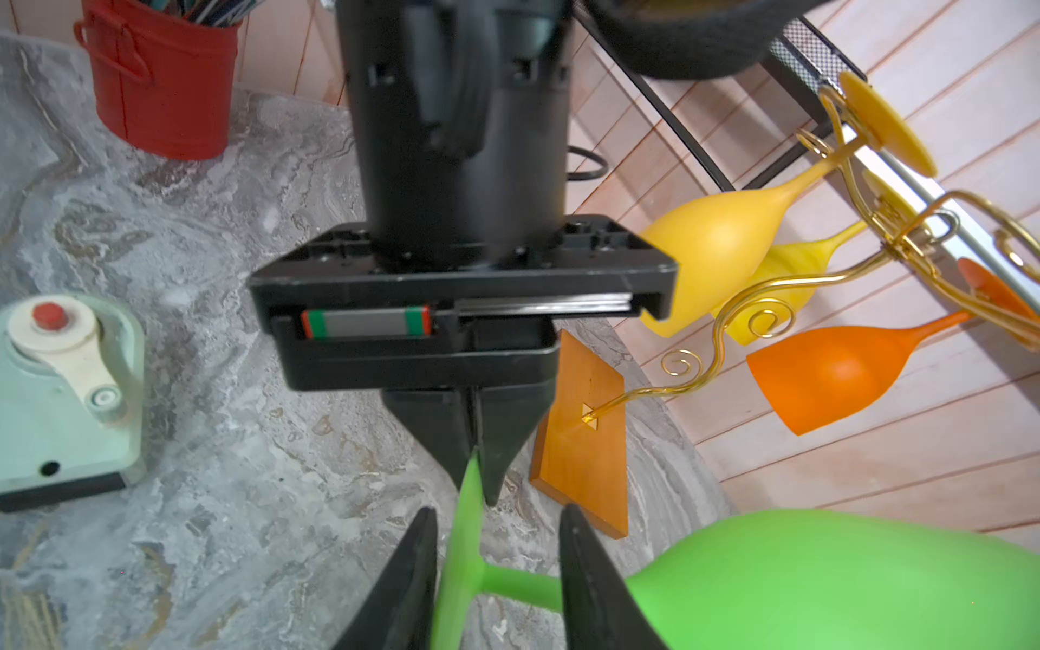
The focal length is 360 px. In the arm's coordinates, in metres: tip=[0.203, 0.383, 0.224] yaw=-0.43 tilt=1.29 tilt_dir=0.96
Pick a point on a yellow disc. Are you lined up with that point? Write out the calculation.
Yellow disc: pixel (864, 102)
Going straight down, the gripper lands at: (313, 624)
Error right in the image: about 0.143 m
Error up in the image: about 0.188 m
Image right, in the arm's axes = (cos(yaw), sin(yaw)) = (cos(-0.43), sin(-0.43)) = (0.909, -0.417)
Image up, in the arm's axes = (-sin(yaw), cos(yaw)) = (0.417, 0.909)
Move = error right * image right + error up * image up = 0.143 * (0.909, -0.417) + 0.188 * (0.417, 0.909) = (0.208, 0.111) m
Goal = tip + move = (0.203, 0.383) + (0.208, 0.111) = (0.411, 0.494) m
Length of the move = sqrt(0.208^2 + 0.111^2) = 0.236 m
Lined up (within 0.02 m)? 0.236 >= 0.02, so no
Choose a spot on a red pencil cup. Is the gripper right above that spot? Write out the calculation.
Red pencil cup: pixel (160, 59)
Going straight down, the gripper lands at: (313, 624)
Error right in the image: about -0.239 m
Error up in the image: about 0.288 m
Image right, in the arm's axes = (cos(yaw), sin(yaw)) = (cos(-0.43), sin(-0.43)) = (0.909, -0.417)
Image up, in the arm's axes = (-sin(yaw), cos(yaw)) = (0.417, 0.909)
Move = error right * image right + error up * image up = -0.239 * (0.909, -0.417) + 0.288 * (0.417, 0.909) = (-0.097, 0.361) m
Goal = tip + move = (0.203, 0.383) + (-0.097, 0.361) = (0.106, 0.744) m
Length of the move = sqrt((-0.097)^2 + 0.361^2) = 0.374 m
Lined up (within 0.02 m)? 0.374 >= 0.02, so no
